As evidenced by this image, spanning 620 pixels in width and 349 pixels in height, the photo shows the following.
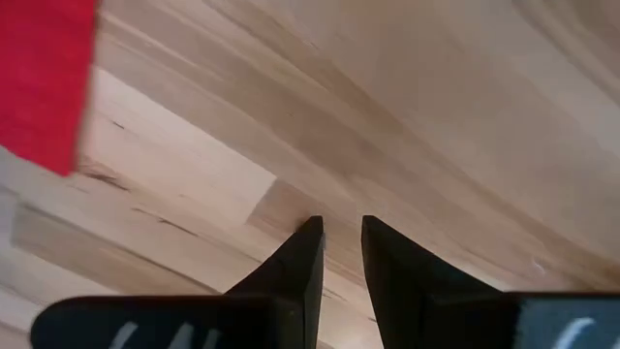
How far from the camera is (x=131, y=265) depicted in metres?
0.18

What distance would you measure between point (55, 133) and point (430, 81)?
0.16m

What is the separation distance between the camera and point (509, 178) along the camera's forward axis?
0.430 feet

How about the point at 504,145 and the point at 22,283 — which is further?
the point at 22,283

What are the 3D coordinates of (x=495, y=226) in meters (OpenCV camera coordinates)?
(0.083, 0.024, 0.144)

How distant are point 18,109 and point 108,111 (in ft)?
0.12

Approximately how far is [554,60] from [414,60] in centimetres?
4.7

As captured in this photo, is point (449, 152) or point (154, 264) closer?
point (449, 152)

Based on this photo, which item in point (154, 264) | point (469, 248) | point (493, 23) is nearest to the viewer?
point (493, 23)

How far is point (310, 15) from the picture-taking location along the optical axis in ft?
0.35

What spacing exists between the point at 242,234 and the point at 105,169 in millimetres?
72

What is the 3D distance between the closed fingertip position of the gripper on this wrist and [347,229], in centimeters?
4.4

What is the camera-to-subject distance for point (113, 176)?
149 millimetres

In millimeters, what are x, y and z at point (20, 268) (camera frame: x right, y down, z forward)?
(-180, 57, 189)

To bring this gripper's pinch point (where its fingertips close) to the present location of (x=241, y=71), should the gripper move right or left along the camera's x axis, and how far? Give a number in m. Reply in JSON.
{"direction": "left", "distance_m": 0.038}

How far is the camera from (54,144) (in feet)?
0.45

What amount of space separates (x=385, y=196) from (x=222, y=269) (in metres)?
0.10

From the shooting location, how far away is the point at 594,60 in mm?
105

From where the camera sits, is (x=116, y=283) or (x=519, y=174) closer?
(x=519, y=174)

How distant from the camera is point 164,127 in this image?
5.23 inches

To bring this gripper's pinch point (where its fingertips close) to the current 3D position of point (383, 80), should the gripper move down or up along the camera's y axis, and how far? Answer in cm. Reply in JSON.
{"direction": "up", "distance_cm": 5.3}

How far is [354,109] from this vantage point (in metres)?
0.12

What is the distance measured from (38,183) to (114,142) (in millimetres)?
55

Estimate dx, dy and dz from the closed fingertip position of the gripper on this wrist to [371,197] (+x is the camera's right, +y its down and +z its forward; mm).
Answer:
(15, -8, 33)

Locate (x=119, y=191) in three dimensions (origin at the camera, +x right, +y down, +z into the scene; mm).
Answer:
(-97, 8, 153)

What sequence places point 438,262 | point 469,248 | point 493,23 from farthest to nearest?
point 469,248 > point 493,23 > point 438,262

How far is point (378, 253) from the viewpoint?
0.275 ft
